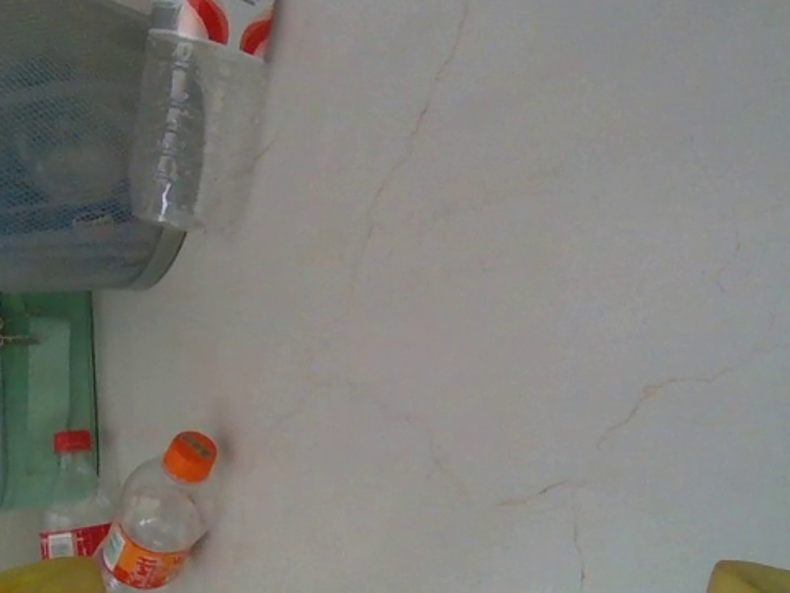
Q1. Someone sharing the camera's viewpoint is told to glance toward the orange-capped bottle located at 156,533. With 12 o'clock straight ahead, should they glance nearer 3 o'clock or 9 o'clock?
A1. 9 o'clock

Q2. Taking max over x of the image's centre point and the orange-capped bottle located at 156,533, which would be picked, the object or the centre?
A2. the centre

